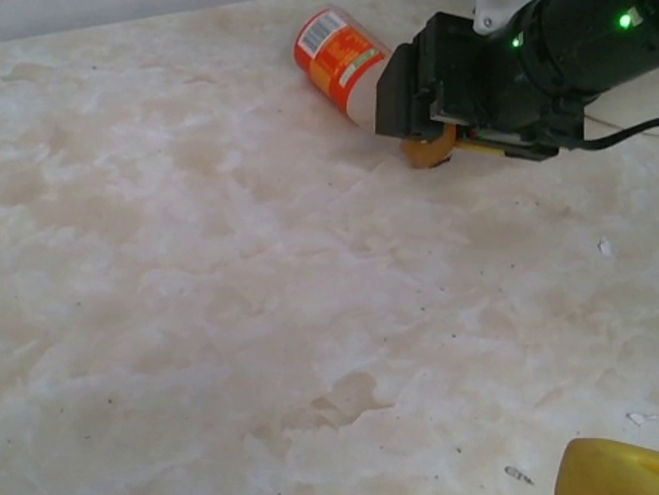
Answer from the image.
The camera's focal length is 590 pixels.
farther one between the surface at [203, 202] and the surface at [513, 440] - the surface at [203, 202]
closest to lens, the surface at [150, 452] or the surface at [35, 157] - the surface at [150, 452]
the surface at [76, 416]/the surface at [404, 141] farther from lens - the surface at [404, 141]
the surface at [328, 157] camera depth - 453 mm
